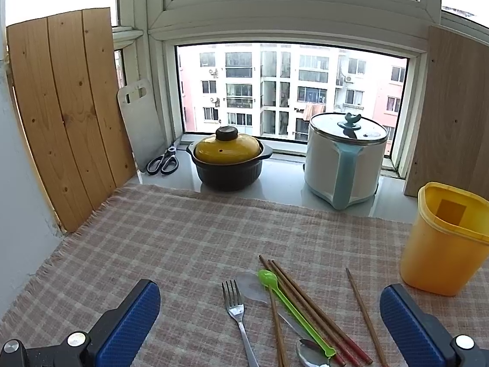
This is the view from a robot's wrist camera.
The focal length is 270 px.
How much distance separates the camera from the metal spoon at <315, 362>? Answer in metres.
about 0.283 m

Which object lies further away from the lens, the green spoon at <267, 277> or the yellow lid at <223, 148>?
the yellow lid

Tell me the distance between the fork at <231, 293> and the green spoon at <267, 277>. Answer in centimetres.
about 5.9 cm

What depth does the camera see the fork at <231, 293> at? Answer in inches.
about 14.7 in

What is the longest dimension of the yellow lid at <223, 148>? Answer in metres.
about 0.141 m

